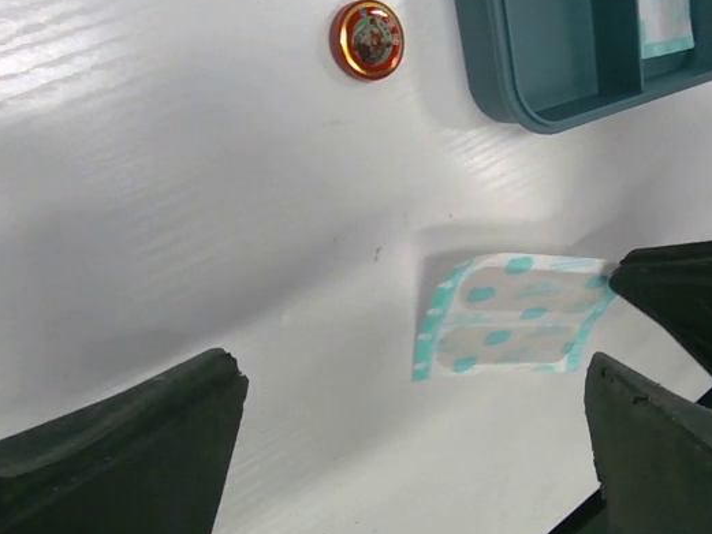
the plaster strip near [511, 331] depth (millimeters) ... 267
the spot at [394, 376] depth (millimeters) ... 245
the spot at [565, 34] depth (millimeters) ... 254
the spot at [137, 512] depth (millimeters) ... 101
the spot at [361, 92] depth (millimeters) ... 216
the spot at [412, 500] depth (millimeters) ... 261
